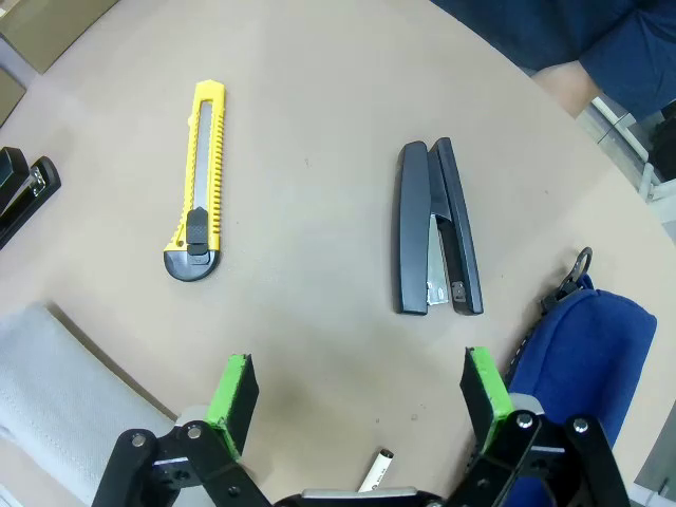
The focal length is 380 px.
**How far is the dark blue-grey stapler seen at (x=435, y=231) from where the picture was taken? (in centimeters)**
23.9 cm

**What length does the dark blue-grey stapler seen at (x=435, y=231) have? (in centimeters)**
10.6 cm

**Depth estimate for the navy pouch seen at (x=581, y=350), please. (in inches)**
8.9 in

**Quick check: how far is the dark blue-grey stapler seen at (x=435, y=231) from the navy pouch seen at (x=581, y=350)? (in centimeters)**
13.7 cm

